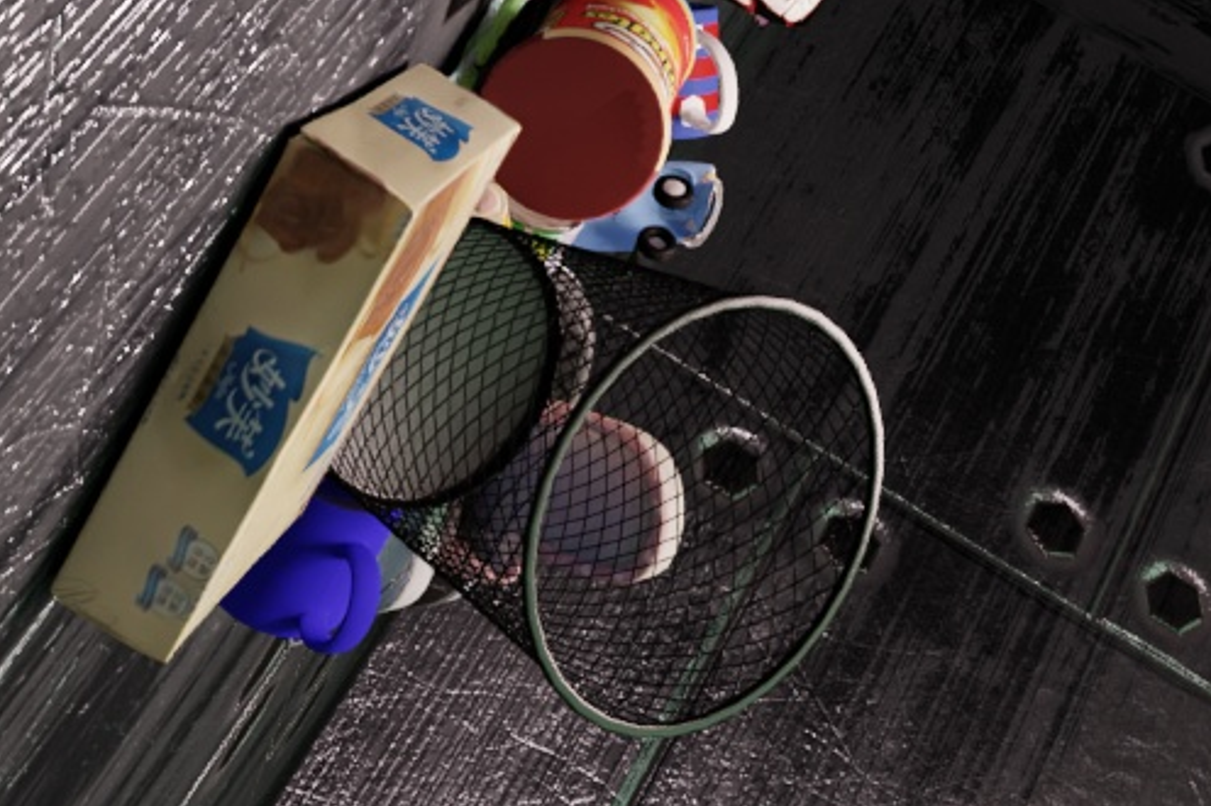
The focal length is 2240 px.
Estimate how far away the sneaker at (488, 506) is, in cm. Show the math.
Opposite edges: (556, 246), (433, 598)
Physical span parallel to the image plane ≈ 23.3 cm
Span in the image = √((556 - 433)² + (598 - 246)²) = 373 px
Depth = focal length · physical span / span in the image = 2240 · 23.3 / 373 = 139.9 cm
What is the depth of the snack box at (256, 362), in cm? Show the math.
Opposite edges: (437, 71), (116, 642)
Physical span parallel to the image plane ≈ 25.3 cm
Span in the image = √((437 - 116)² + (642 - 71)²) = 655 px
Depth = focal length · physical span / span in the image = 2240 · 25.3 / 655 = 86.5 cm
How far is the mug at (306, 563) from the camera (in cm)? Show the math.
Opposite edges: (354, 497), (243, 626)
Physical span parallel to the image plane ≈ 8.2 cm
Span in the image = √((354 - 243)² + (626 - 497)²) = 170 px
Depth = focal length · physical span / span in the image = 2240 · 8.2 / 170 = 108.0 cm
